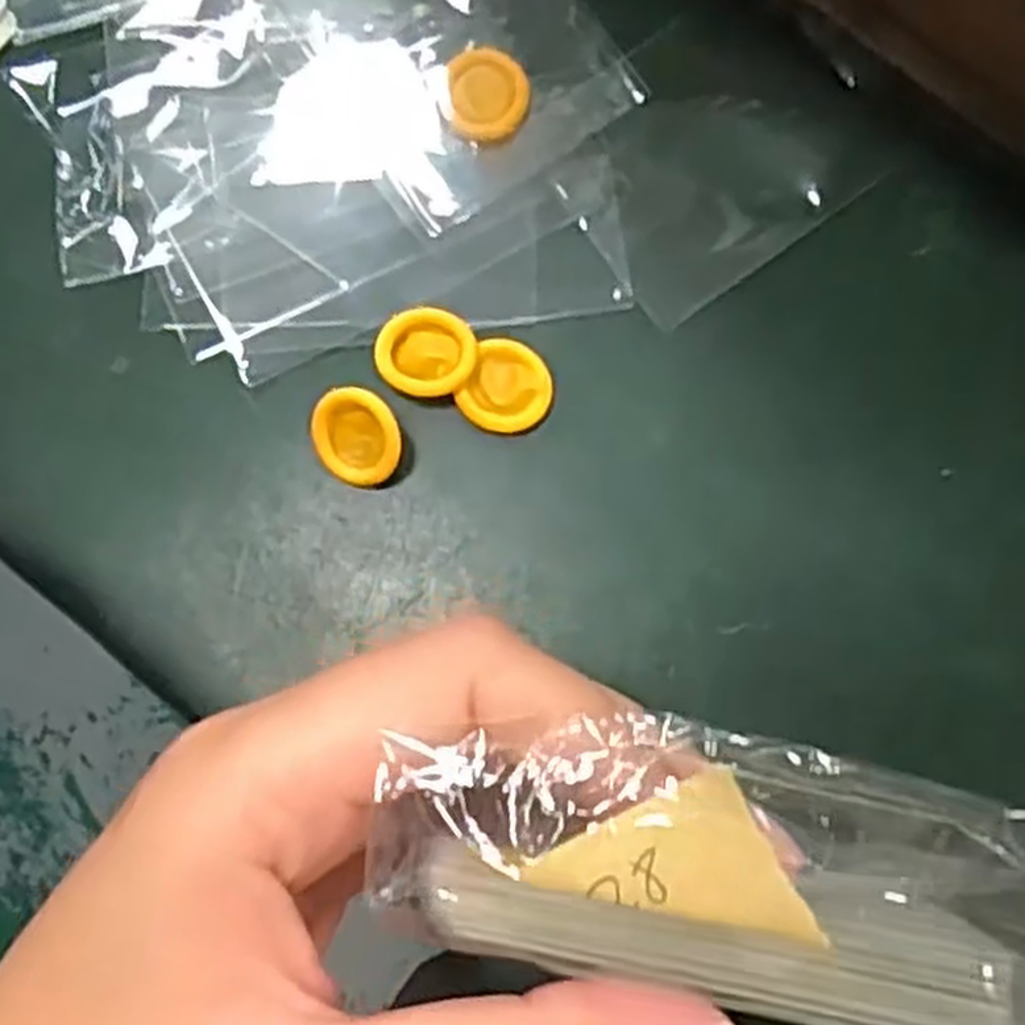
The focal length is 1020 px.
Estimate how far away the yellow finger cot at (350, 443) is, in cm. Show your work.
Edge pixels: (356, 386), (356, 487)
True size ≈ 2.1 cm
Size in the image = 487 − 386 = 101 px
Distance from the camera = focal length × true size ÷ size in the image = 1020 × 2.1 ÷ 101 = 21.2 cm
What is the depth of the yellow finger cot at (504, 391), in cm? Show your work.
Edge pixels: (454, 396), (554, 396)
True size ≈ 2.1 cm
Size in the image = 554 − 454 = 100 px
Distance from the camera = focal length × true size ÷ size in the image = 1020 × 2.1 ÷ 100 = 21.4 cm
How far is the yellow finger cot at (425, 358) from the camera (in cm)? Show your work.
Edge pixels: (373, 353), (477, 353)
True size ≈ 2.2 cm
Size in the image = 477 − 373 = 104 px
Distance from the camera = focal length × true size ÷ size in the image = 1020 × 2.2 ÷ 104 = 21.6 cm
